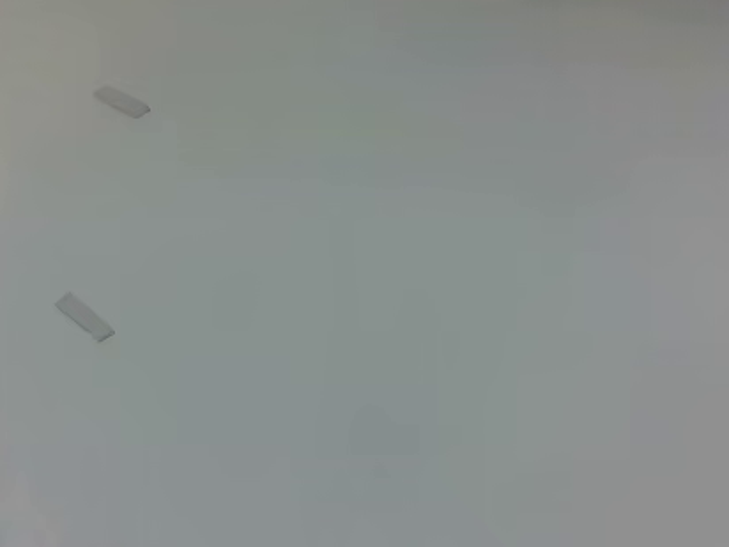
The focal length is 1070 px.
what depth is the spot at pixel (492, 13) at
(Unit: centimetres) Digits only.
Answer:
65.8
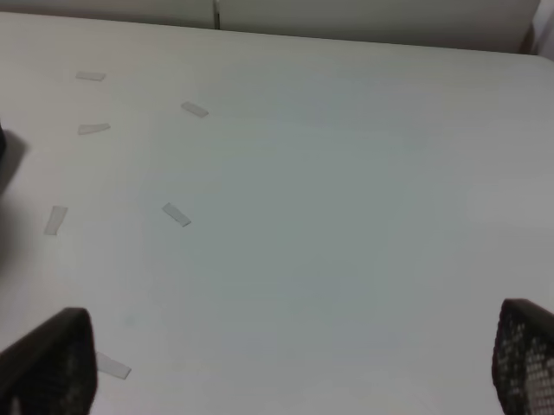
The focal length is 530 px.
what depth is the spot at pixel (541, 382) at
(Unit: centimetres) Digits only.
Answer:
10.6
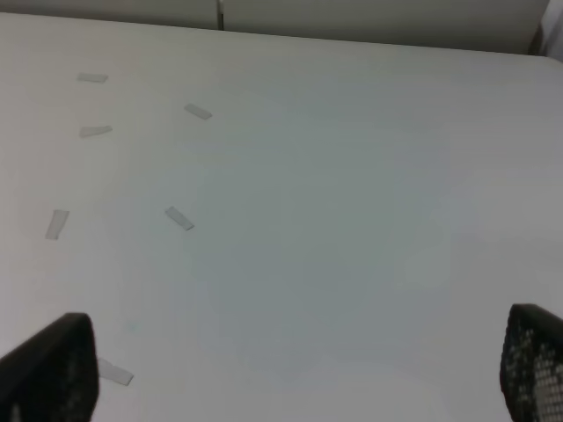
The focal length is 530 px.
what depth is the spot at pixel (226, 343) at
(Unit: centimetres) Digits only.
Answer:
38.7
